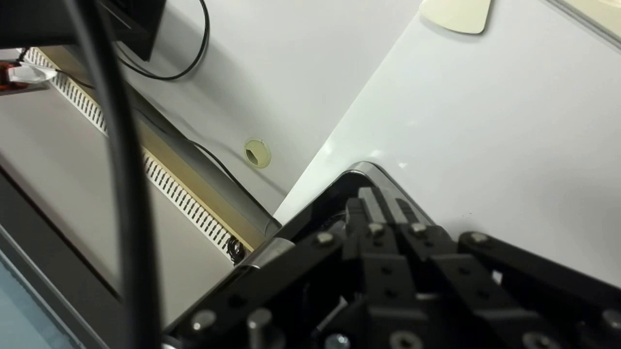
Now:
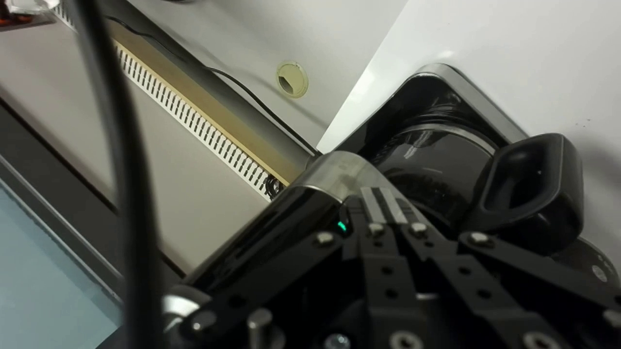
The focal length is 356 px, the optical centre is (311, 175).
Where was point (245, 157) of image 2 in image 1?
[211, 219]
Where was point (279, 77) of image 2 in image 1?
[246, 150]
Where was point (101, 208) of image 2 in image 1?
[76, 263]
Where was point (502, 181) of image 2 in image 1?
hidden
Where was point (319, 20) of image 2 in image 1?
[283, 110]
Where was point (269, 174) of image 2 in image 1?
[232, 235]
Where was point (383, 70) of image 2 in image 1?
[327, 161]
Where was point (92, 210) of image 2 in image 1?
[68, 264]
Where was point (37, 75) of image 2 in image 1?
[28, 137]
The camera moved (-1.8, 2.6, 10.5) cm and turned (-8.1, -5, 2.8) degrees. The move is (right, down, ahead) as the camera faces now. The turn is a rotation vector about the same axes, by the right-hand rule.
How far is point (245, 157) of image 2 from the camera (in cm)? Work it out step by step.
Same point in image 1: (211, 219)
Lens distortion: small
Corrected for the turn = (211, 219) rotated by (8.1, 5, -2.8) degrees = (245, 172)
Shift in y = 172 - 157 = 15 px
Pixels from centre = 172 - 175 = -3 px
Depth = (focal length · move down - pixels from centre · move ahead) / shift = (356 · 2.6 - (-3) · 10.5) / 15 = (925.6 - (-31.5)) / 15 = 957.1 / 15 = 63.8 cm
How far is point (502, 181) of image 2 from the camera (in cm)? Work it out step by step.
Same point in image 1: hidden, so can't triangulate
Depth ≈ 27.8 cm
